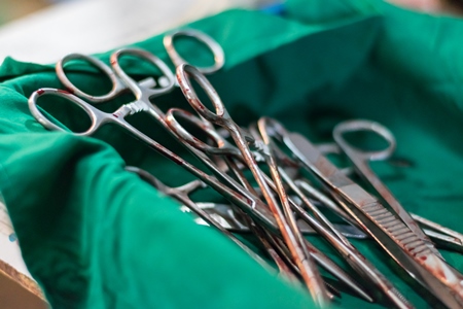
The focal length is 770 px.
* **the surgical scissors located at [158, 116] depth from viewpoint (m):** 0.304
